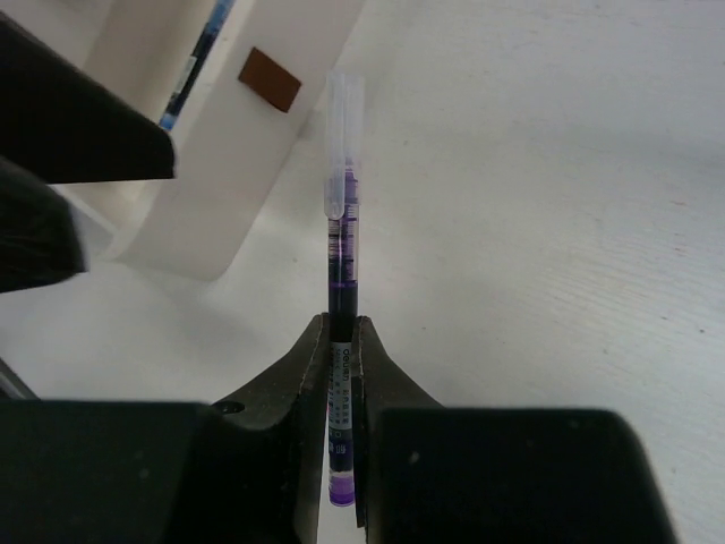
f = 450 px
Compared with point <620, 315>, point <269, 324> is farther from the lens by 8.5 centimetres.
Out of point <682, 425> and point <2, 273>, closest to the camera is point <2, 273>.
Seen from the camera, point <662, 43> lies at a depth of 21.3 centimetres.
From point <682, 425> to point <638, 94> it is 15.4 centimetres.
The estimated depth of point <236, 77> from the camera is 24.4 centimetres.
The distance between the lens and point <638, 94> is 21.4 centimetres.
